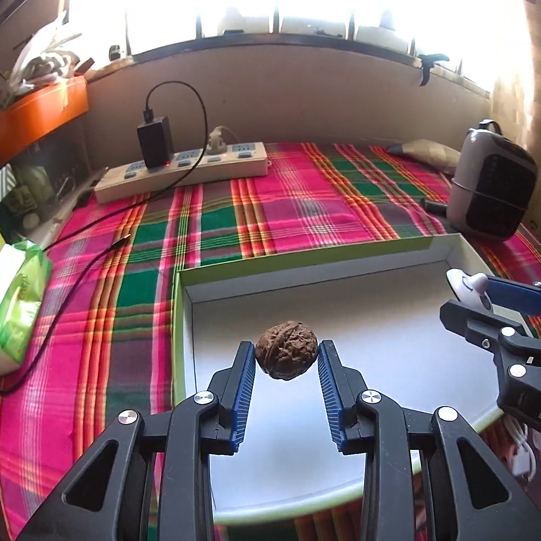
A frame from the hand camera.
1. Cropping in from just one edge, from which edge, top or bottom, would the power strip at pixel column 242, row 160 survive longer than the walnut at pixel column 286, row 350?
bottom
2. Would a stick that only spans the distance from the camera to the power strip at pixel column 242, row 160 be long enough to touch the walnut at pixel column 286, row 350 from the camera?
yes
